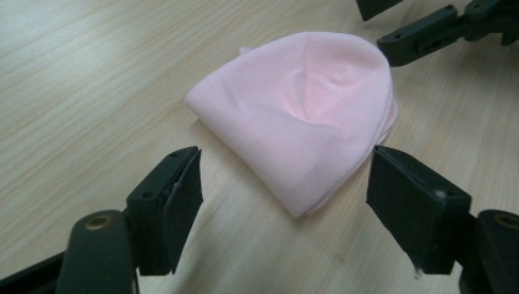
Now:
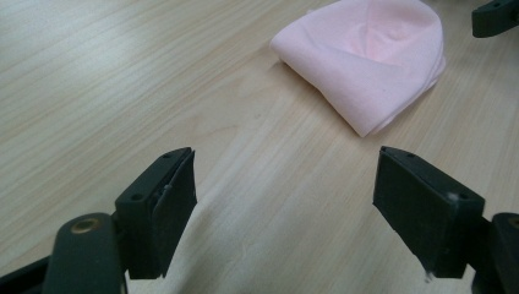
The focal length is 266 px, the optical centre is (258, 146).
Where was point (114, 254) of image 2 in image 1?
on the gripper
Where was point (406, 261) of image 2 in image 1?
out of view
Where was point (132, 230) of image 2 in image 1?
on the gripper
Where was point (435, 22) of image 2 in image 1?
[382, 65]
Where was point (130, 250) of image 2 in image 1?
on the gripper
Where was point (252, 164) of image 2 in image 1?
hidden
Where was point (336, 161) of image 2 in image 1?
[262, 249]
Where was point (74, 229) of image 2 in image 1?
on the gripper
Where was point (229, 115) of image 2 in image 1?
hidden
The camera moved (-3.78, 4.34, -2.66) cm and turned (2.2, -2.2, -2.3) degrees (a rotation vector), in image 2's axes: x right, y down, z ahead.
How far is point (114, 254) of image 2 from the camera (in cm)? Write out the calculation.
In image 1: it moves with the camera, so can't triangulate
Depth by eye ≈ 5.3 cm
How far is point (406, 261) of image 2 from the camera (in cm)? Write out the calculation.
In image 1: out of view, so can't triangulate
Depth by eye ≈ 12.0 cm
